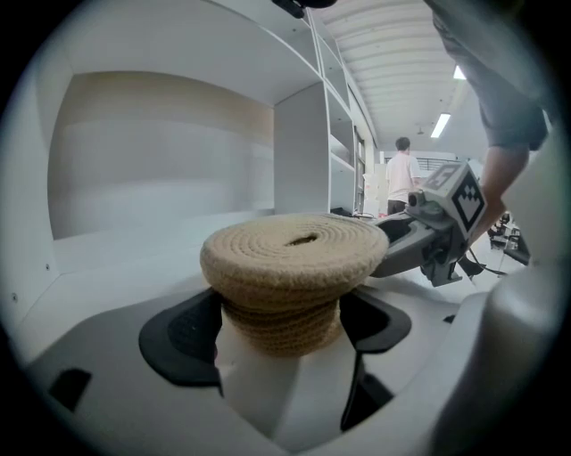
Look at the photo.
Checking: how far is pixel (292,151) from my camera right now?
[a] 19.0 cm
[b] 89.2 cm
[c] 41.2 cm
c

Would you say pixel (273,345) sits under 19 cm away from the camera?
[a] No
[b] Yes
b

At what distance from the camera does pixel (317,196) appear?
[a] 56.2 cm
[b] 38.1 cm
b

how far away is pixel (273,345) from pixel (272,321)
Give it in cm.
2.9 cm

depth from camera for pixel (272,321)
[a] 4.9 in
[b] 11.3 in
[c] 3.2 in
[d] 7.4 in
c

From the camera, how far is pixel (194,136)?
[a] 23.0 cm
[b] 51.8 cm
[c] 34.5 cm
c

